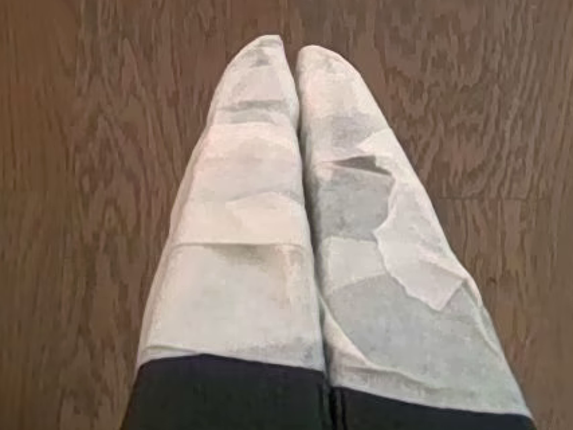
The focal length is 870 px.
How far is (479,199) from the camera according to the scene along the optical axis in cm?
75.2

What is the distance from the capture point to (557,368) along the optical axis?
2.431 feet

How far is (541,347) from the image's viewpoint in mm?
741

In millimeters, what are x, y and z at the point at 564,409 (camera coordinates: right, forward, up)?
(221, 737, -153)

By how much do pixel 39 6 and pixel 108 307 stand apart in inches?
10.68

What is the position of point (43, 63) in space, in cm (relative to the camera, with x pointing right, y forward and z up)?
(-21.3, 73.1, 13.2)

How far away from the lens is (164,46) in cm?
74.3

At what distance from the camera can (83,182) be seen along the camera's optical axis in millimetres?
720

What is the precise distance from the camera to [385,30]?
30.12 inches

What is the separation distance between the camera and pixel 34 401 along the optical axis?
0.691m

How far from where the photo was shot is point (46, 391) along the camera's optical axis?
0.693m

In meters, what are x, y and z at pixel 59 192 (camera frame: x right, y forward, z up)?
(-0.192, 0.716, 0.019)

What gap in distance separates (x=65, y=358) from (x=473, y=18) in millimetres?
457

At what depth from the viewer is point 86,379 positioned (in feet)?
2.288
